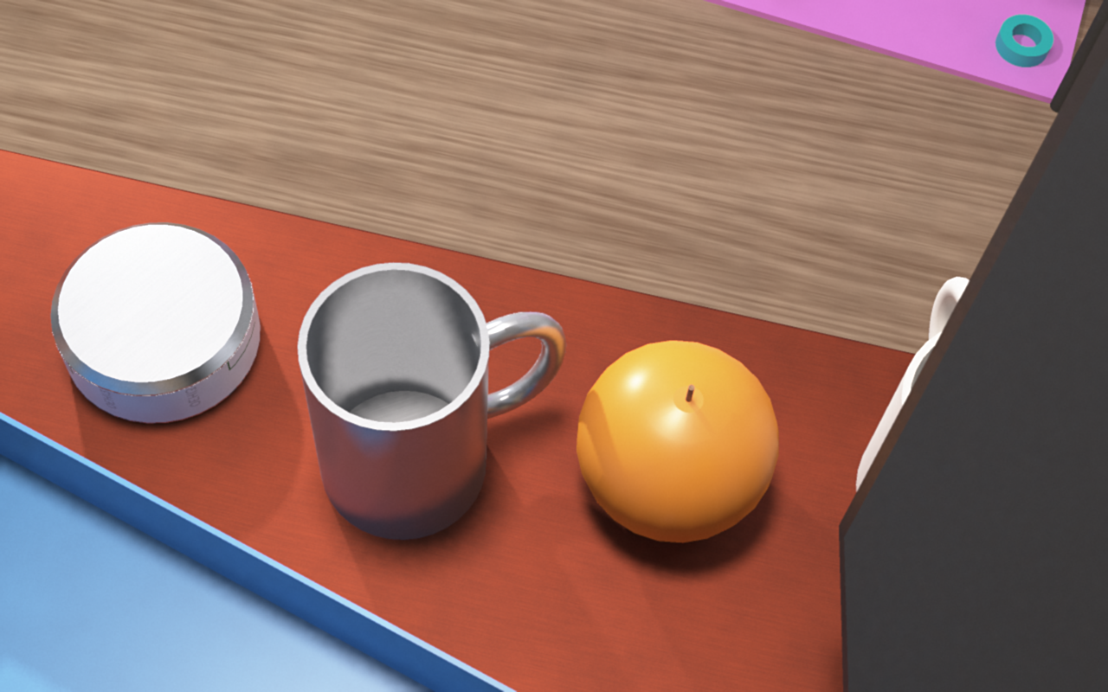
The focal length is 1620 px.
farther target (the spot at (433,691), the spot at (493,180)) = spot at (493,180)
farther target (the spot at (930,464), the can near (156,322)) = can near (156,322)
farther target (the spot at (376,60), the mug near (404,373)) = spot at (376,60)
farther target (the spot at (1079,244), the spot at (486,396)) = spot at (486,396)
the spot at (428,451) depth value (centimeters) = 61
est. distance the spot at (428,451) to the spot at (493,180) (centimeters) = 106
